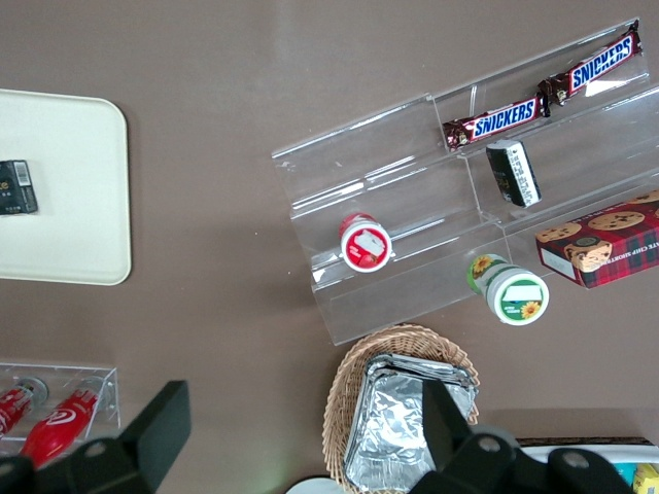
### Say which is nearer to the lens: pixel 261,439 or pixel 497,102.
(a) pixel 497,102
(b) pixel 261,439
a

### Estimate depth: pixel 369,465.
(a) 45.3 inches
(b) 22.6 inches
b

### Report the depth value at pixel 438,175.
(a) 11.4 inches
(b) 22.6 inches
b

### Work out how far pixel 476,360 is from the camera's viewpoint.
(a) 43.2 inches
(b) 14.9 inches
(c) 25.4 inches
c

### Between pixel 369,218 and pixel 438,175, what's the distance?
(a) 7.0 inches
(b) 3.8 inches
a

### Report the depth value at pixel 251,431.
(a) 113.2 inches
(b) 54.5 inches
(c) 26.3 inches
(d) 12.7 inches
c

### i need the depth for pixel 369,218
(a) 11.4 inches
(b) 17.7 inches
b

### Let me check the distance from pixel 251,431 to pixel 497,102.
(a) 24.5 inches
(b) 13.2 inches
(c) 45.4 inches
a

